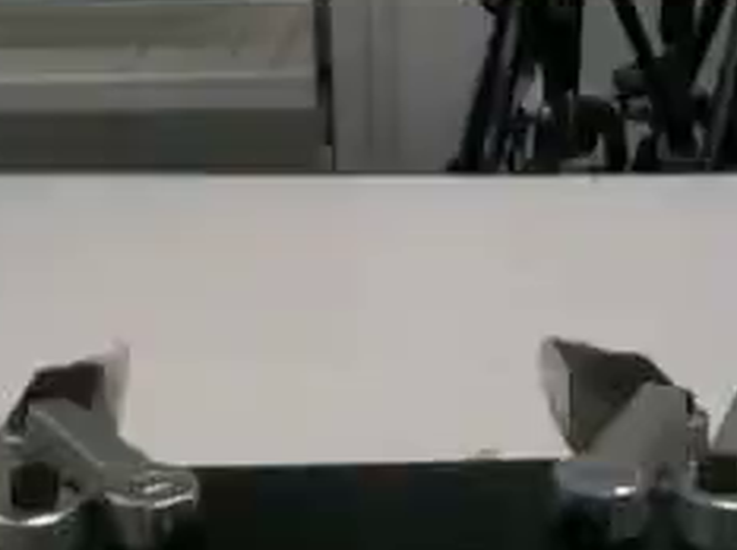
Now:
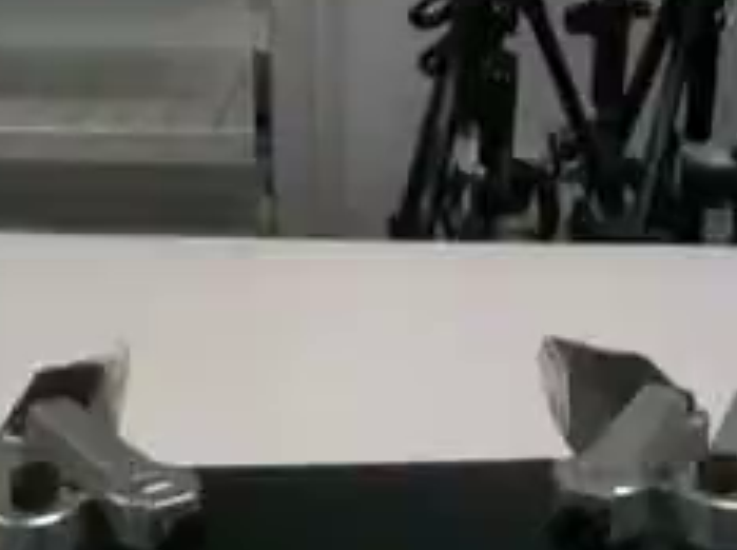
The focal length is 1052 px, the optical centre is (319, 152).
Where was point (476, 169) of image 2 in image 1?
[540, 108]
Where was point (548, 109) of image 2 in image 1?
[614, 44]
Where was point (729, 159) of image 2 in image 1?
out of view
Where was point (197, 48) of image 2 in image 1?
out of view
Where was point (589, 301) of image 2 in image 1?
[673, 235]
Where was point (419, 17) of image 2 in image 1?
out of view
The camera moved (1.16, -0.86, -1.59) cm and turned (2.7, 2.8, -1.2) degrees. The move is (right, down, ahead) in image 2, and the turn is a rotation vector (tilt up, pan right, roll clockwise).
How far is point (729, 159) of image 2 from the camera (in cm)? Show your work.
Match in image 1: out of view, so can't triangulate
Estimated depth ~ 131.6 cm
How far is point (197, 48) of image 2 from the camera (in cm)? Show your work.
Match in image 1: out of view, so can't triangulate
Estimated depth ~ 150.5 cm
